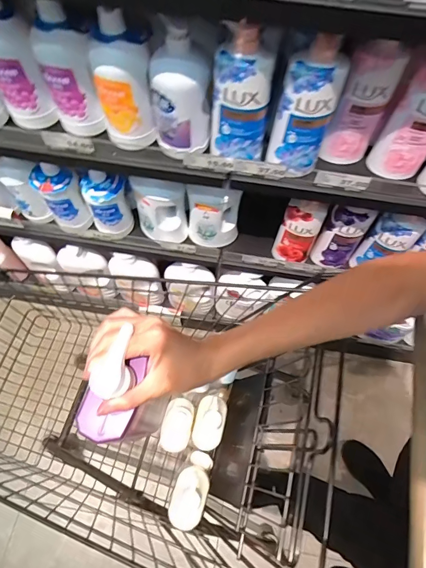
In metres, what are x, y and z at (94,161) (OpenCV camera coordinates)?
(-0.220, -0.227, 0.699)

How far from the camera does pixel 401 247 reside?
834 mm

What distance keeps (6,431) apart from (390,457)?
1103 mm

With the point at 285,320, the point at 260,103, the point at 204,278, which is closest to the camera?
the point at 285,320

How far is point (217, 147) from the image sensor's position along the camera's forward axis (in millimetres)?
660

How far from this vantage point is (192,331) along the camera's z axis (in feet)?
4.44

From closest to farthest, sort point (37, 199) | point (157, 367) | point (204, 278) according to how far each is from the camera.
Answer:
1. point (157, 367)
2. point (37, 199)
3. point (204, 278)

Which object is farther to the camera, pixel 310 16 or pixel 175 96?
pixel 175 96

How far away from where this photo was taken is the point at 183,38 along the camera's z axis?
0.53m

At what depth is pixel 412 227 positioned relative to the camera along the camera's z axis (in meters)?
0.79

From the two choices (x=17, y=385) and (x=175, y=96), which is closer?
(x=175, y=96)

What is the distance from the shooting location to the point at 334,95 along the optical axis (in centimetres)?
54.9

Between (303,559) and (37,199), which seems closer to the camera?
(37,199)

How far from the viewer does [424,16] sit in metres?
0.41

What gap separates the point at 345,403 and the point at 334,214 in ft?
2.52

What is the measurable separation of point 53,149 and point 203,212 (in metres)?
0.33

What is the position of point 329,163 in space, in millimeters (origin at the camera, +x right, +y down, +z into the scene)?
(220, -227, 709)

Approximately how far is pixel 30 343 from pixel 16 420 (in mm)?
171

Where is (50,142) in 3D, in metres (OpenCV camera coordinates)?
(-0.300, -0.260, 0.694)

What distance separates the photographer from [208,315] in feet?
4.01

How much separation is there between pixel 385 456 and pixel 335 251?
2.422 feet

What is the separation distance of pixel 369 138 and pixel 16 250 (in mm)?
983

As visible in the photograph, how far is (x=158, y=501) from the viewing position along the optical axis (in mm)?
822
